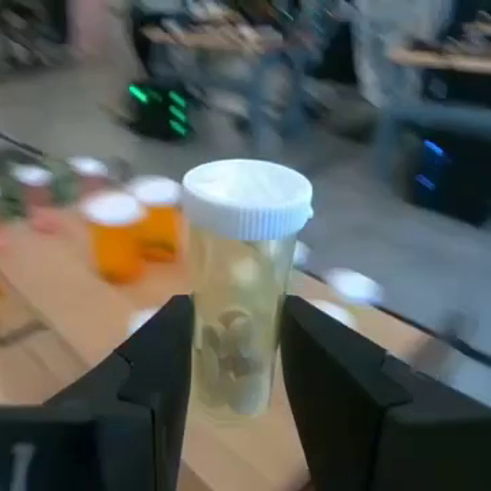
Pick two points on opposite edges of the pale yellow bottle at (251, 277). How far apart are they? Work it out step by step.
Physical size ~ 6.8 cm
Edges: (245, 159), (259, 412)
Size in the image = sqrt((259 - 245)**2 + (412 - 159)**2) = 253 px
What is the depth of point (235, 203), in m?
0.092
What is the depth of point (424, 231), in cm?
239.9
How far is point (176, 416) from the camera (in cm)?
8.0
